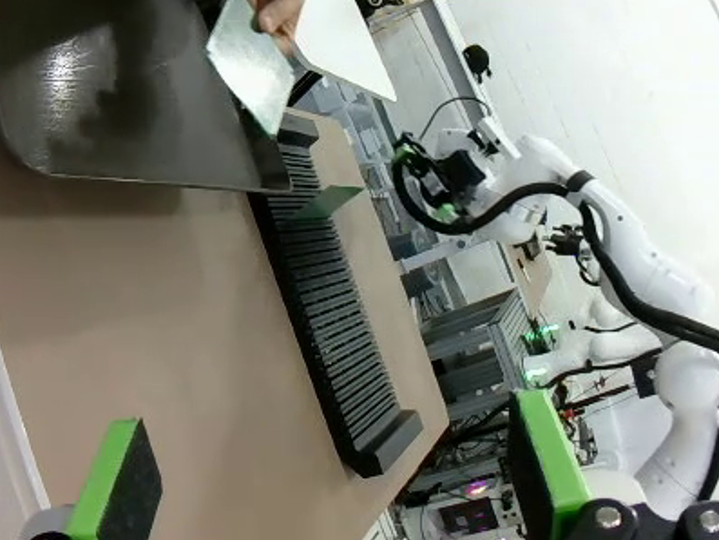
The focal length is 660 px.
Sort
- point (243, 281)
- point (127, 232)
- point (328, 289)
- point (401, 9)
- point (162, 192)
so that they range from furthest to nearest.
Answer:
point (401, 9) > point (328, 289) > point (243, 281) > point (162, 192) > point (127, 232)

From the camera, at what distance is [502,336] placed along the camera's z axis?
2.479 metres

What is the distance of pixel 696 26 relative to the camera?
9.899ft

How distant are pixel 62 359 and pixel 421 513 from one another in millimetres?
2451

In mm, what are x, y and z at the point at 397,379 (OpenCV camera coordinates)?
(59, 169, 1001)

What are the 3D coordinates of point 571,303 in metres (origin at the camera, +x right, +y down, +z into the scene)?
(0.967, 0.158, 2.894)

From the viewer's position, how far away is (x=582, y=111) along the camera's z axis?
3282 mm

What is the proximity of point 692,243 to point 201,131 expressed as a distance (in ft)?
10.350

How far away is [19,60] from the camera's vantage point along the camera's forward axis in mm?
443

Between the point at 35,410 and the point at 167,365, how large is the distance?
0.521 ft

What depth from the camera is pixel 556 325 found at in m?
2.715

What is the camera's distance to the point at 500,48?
3.390 metres

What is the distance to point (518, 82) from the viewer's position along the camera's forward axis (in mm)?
3377

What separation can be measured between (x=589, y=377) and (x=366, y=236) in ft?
6.720

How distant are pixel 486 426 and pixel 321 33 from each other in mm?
1648

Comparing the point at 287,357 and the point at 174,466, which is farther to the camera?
the point at 287,357

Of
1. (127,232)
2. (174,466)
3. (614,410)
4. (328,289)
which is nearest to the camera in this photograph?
(174,466)

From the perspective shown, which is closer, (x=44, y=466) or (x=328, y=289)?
(x=44, y=466)

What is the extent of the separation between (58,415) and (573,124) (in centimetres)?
330.1

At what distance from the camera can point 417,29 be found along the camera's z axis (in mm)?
3372

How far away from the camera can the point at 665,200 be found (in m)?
3.193

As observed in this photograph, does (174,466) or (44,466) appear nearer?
(44,466)

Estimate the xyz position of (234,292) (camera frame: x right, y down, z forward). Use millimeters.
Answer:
(-134, 25, 699)
